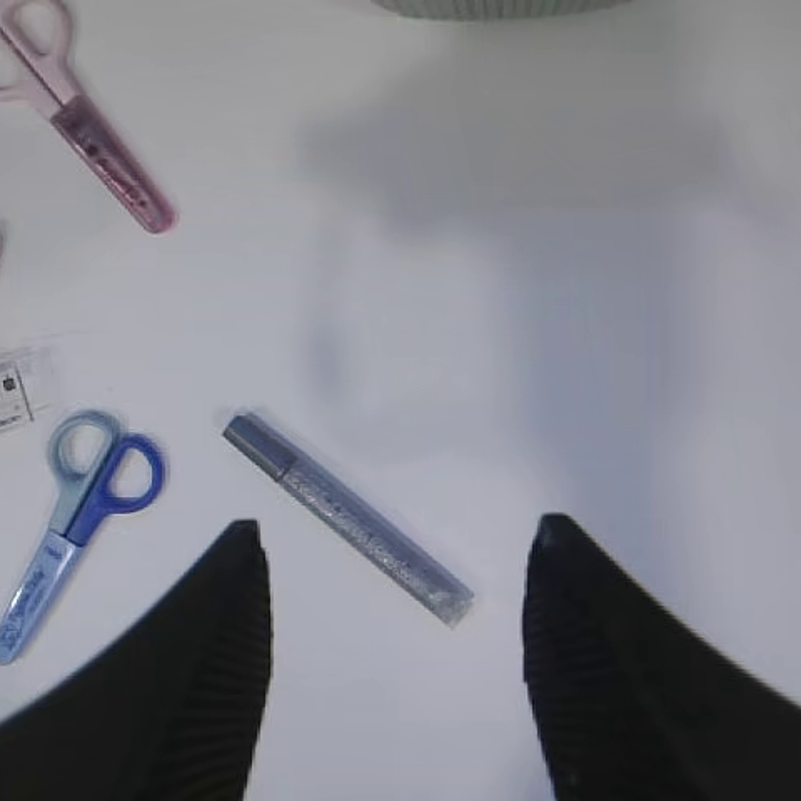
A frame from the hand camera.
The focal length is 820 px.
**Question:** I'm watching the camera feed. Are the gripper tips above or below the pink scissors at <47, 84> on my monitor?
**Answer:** below

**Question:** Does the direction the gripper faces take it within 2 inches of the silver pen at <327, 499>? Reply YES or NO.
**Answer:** NO

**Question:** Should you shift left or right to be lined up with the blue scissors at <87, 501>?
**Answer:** left

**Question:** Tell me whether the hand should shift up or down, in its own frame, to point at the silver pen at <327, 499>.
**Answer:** down

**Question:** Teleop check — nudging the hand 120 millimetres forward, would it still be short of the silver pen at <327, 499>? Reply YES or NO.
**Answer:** YES

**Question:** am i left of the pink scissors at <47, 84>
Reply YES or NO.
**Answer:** NO

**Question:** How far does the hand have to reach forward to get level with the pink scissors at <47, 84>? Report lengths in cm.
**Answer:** 28.9

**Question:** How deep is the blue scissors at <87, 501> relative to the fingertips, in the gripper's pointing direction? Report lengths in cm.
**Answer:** 21.4

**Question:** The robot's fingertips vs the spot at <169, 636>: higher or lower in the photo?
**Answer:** higher

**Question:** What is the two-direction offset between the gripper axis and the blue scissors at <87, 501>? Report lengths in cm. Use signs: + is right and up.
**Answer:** -13.2, -13.2

